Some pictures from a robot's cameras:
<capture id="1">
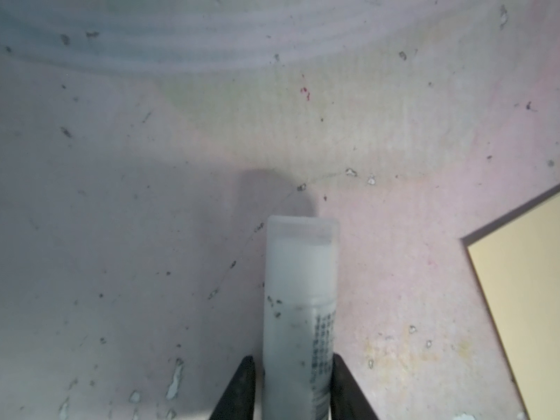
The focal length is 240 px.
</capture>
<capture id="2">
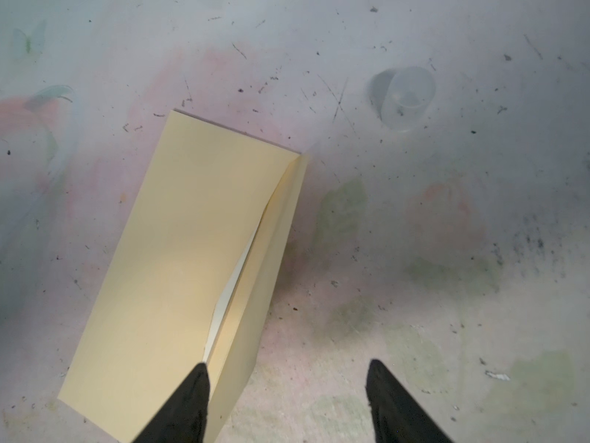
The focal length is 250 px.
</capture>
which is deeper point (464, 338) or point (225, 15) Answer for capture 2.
point (225, 15)
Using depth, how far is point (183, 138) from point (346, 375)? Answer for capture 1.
3.9in
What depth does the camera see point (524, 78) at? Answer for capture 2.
6.4in
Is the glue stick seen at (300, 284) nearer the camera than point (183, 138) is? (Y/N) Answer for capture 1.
Y
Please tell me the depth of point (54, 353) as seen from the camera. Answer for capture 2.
7.2in
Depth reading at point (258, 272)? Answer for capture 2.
6.6in
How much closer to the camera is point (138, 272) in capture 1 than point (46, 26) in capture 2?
5.5in
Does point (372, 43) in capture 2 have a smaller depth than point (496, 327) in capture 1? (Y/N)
N
